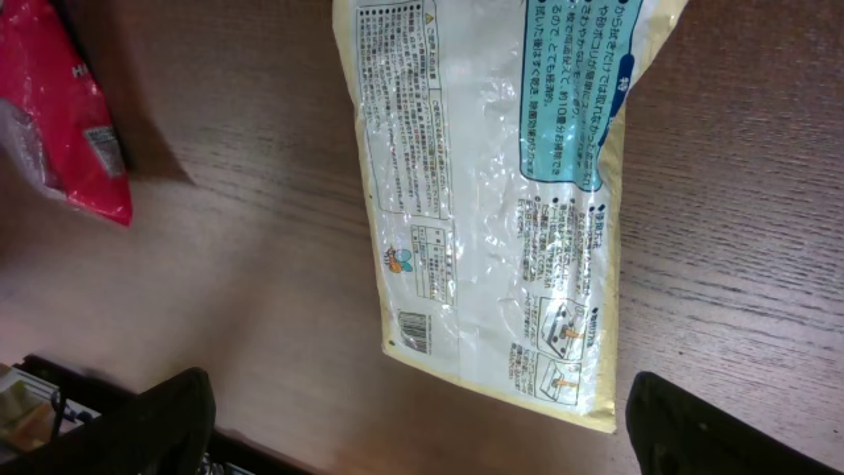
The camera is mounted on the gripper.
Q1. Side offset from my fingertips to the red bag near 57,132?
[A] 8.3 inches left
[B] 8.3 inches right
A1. A

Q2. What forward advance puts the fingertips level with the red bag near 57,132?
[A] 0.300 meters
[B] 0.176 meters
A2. B

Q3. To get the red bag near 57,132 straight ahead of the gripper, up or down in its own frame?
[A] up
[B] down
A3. A

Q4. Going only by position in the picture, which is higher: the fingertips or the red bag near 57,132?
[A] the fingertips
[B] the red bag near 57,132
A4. B

